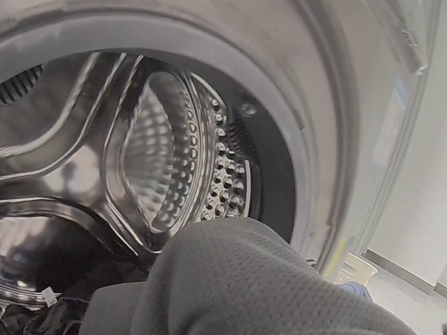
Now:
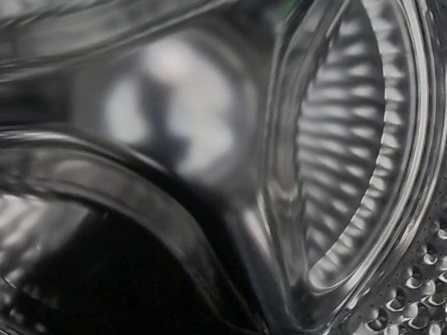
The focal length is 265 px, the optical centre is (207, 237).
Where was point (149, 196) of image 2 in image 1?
[63, 209]
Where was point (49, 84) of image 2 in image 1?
[19, 178]
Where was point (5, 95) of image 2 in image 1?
[2, 184]
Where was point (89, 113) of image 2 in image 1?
[36, 185]
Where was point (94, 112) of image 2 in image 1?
[38, 185]
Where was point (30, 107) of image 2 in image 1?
[13, 187]
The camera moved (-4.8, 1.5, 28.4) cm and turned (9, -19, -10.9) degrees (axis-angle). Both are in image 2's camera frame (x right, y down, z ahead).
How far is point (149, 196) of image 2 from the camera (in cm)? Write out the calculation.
Same point in image 1: (63, 209)
Lens distortion: too large to triangulate
Depth: about 14.4 cm
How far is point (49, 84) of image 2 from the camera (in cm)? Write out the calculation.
Same point in image 1: (19, 178)
Lens distortion: too large to triangulate
Depth: about 11.0 cm
